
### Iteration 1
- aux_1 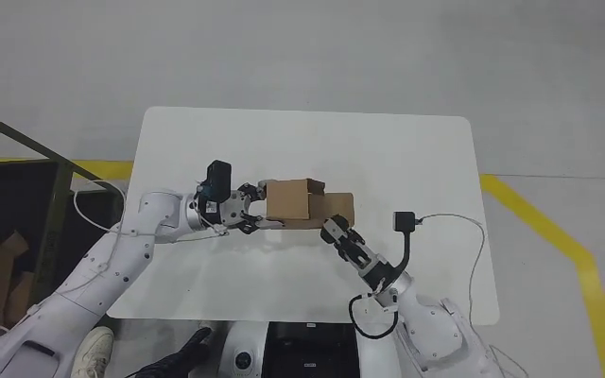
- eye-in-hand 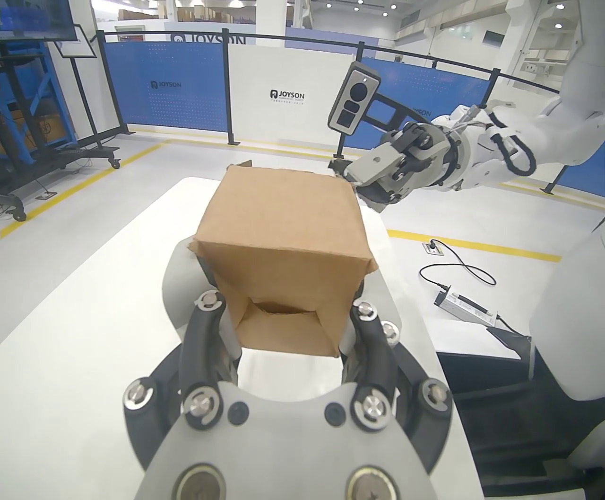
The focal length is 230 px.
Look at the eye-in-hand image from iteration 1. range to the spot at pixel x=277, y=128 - 2.8 m

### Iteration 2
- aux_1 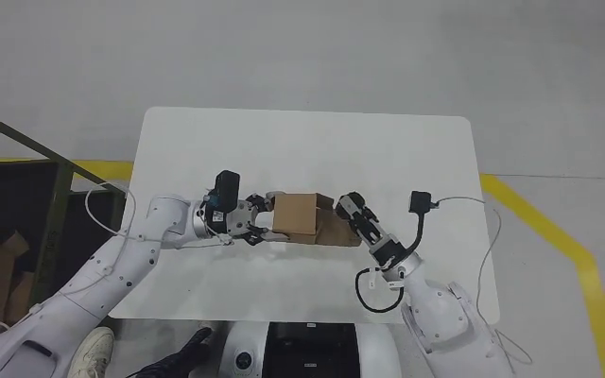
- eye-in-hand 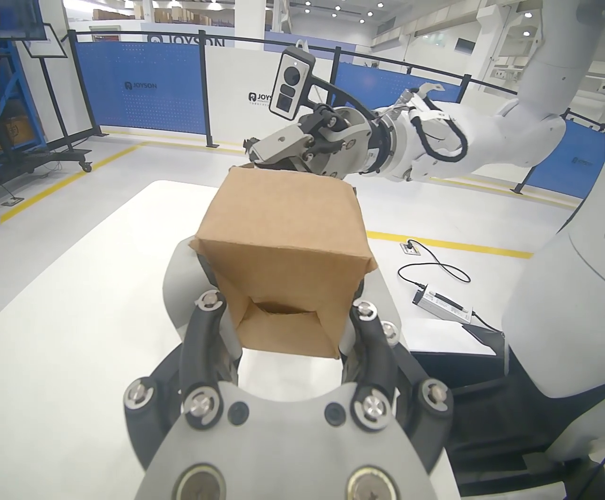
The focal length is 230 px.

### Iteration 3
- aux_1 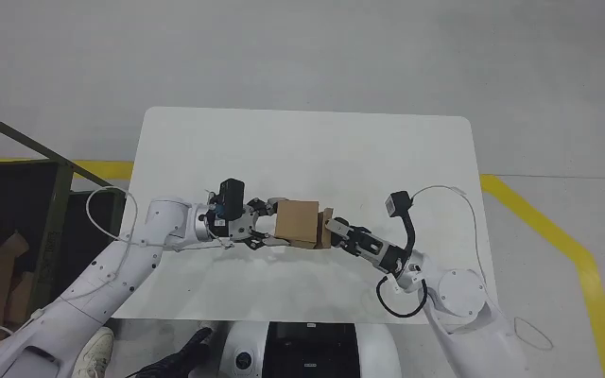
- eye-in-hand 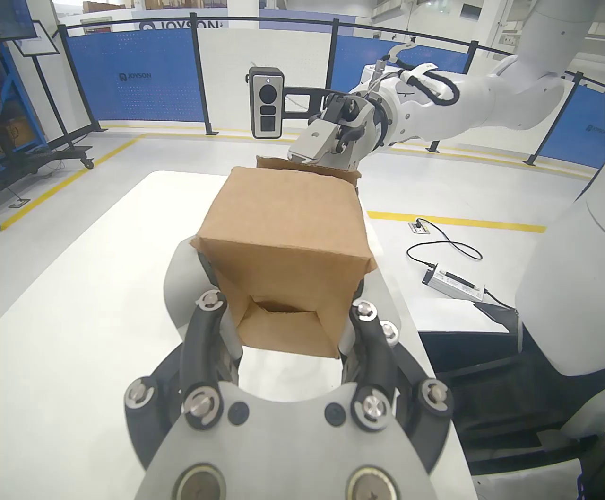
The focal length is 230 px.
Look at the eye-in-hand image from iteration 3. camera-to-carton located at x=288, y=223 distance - 0.1 m
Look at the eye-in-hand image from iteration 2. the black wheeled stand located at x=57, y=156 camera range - 1.9 m
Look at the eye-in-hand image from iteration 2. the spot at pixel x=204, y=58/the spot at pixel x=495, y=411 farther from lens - the spot at pixel x=204, y=58
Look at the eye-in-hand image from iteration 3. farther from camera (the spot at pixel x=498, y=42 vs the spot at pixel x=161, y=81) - the spot at pixel x=498, y=42
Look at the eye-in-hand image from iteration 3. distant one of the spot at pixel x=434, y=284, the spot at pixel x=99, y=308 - the spot at pixel x=434, y=284
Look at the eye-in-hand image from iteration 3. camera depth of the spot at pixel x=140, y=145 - 2.5 m
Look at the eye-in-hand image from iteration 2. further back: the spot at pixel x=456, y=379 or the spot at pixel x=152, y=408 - the spot at pixel x=456, y=379
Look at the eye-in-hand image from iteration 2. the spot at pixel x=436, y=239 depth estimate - 1.8 m
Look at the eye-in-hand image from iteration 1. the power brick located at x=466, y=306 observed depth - 1.1 m
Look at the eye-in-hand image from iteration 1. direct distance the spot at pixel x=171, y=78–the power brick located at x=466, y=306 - 3.6 m
